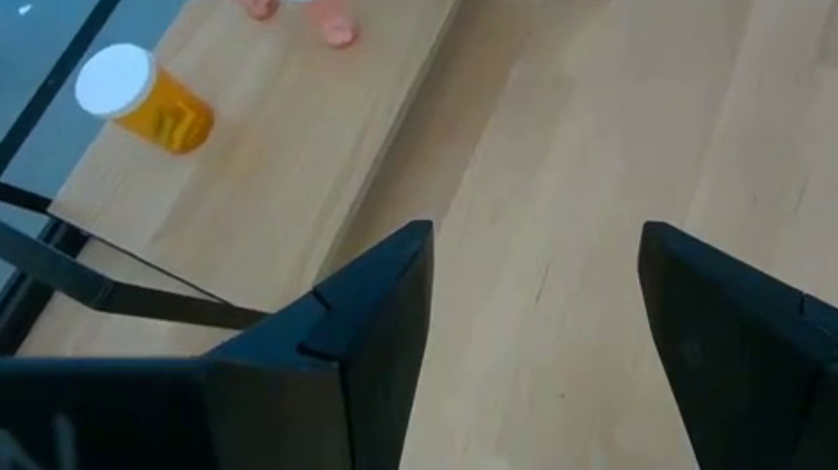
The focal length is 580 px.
Which side of the cap at (118, 71) is its far side from the gripper, right or left, as the camera sees it?
Left.
If you push the cap at (118, 71) sideways from its right side, as seen from the camera, does it move toward the gripper or away from the gripper?
Away from the gripper.
